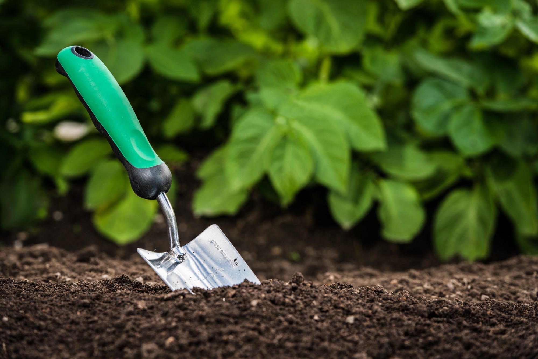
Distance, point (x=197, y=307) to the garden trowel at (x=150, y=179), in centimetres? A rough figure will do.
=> It's about 10 cm.
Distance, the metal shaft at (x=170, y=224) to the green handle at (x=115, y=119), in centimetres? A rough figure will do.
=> It's about 9 cm.
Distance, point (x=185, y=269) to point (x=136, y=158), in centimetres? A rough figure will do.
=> It's about 9 cm.
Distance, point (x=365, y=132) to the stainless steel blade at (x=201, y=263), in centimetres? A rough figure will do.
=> It's about 30 cm.
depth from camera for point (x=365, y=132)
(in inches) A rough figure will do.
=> Close to 28 in.
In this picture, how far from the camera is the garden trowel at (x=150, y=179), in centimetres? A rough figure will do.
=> The depth is 47 cm.
